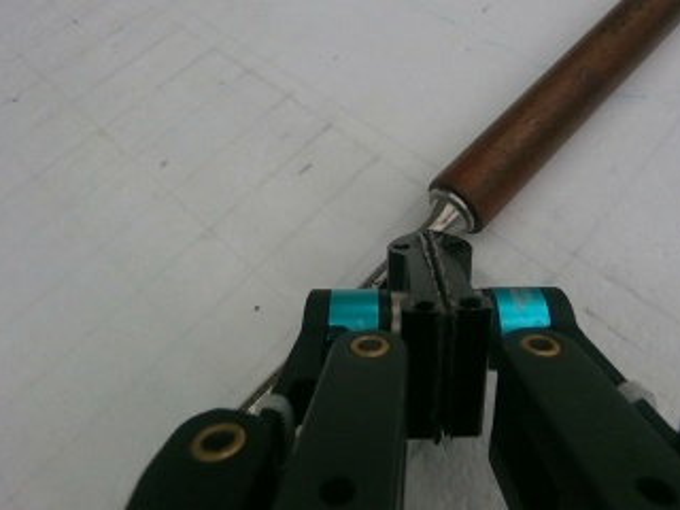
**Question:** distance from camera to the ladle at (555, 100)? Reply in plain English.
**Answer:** About 11.9 cm from the camera.

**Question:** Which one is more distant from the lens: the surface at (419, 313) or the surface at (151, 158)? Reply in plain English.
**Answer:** The surface at (151, 158) is further away.

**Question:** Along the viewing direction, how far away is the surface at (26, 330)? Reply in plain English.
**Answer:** Roughly 12.4 cm.

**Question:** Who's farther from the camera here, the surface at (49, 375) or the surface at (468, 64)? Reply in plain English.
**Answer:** Probably the surface at (468, 64).

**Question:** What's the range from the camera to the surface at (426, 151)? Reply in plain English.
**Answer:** Estimated at 13.2 cm.

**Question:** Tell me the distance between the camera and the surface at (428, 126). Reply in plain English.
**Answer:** It's 13.6 cm away.

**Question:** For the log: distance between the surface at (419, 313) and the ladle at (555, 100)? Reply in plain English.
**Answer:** Just about 8.2 cm.

